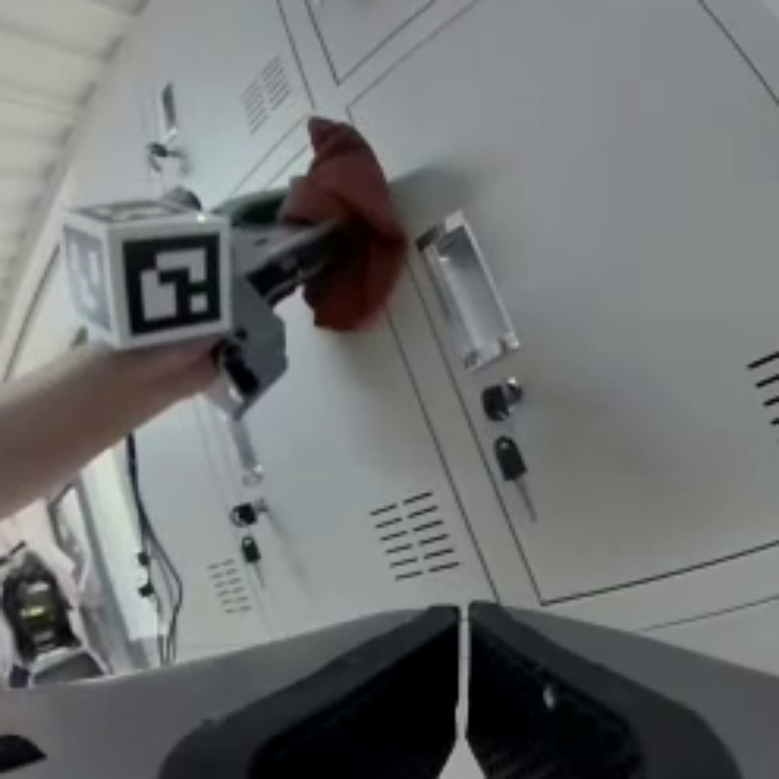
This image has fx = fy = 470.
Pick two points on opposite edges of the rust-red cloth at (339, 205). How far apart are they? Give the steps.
Real span ≈ 15.1 cm
Edges: (316, 116), (371, 323)
Span in pixels = √((371 − 316)² + (323 − 116)²) = 214 px
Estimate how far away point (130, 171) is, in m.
0.59
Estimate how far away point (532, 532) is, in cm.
29.2
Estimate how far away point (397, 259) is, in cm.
32.6
